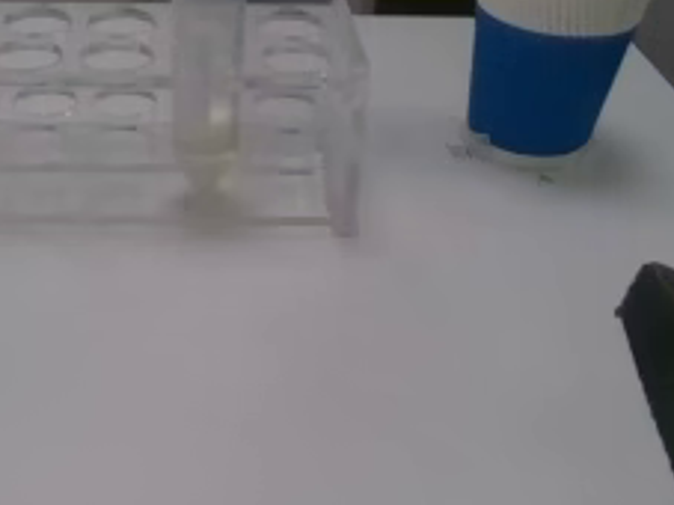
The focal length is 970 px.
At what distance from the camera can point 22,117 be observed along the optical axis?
380mm

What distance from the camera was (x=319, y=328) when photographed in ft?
1.200

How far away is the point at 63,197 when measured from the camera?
413mm

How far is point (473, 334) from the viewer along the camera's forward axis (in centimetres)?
37.2

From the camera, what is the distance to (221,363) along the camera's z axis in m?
0.343

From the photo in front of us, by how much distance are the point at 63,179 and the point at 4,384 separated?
125 mm

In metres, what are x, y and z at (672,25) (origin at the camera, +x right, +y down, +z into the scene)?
(0.526, -0.359, 1.680)

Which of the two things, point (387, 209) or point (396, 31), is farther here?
point (396, 31)

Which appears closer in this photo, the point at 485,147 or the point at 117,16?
the point at 117,16

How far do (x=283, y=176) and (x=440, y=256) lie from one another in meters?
0.081

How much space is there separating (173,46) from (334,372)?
0.146m

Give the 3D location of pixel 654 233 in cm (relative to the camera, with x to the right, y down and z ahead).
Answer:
(13.4, -0.7, 44.5)

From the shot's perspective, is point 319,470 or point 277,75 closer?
point 319,470

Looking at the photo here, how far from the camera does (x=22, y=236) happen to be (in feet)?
1.294

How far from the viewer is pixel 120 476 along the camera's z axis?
29.4 centimetres

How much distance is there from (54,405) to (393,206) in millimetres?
188

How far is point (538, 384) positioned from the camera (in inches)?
13.92

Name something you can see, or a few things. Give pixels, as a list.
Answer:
- clear rack (66,114)
